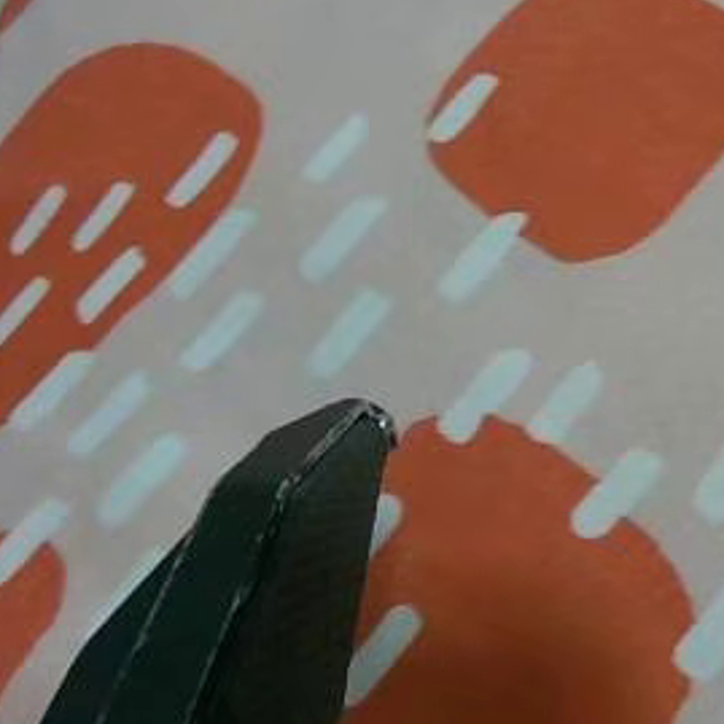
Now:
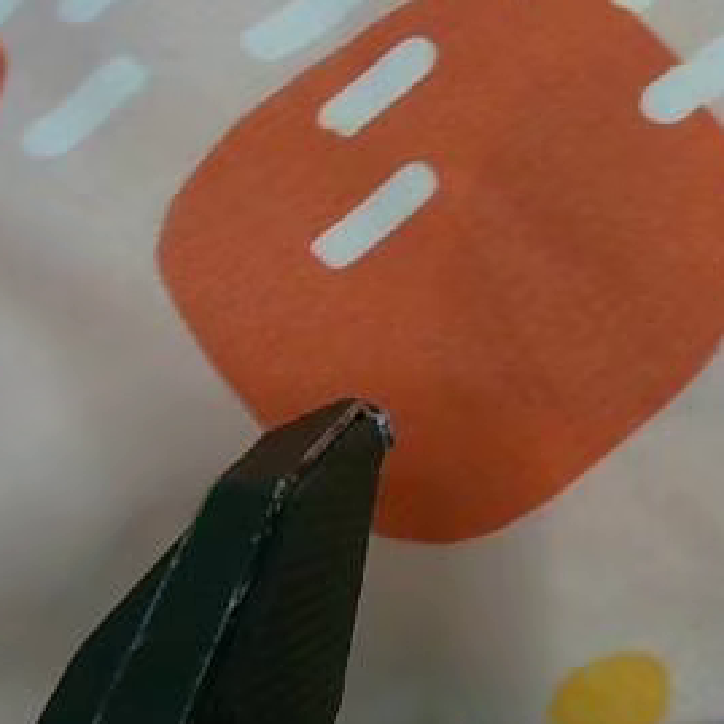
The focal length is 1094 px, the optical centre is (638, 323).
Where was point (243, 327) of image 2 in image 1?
out of view
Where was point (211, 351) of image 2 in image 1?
out of view
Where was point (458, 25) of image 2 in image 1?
[412, 478]
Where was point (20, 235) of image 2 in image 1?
hidden
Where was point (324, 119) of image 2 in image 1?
hidden
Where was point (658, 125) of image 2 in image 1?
[586, 539]
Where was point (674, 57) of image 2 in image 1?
[591, 476]
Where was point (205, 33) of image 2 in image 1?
hidden
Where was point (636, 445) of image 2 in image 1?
out of view
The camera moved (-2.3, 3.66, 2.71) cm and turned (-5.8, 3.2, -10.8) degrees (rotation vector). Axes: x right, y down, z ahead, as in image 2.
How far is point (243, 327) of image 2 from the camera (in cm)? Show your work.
In image 1: out of view, so can't triangulate
Depth by eye ≈ 13.0 cm
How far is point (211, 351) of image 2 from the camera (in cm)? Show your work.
In image 1: out of view, so can't triangulate
Depth by eye ≈ 13.0 cm
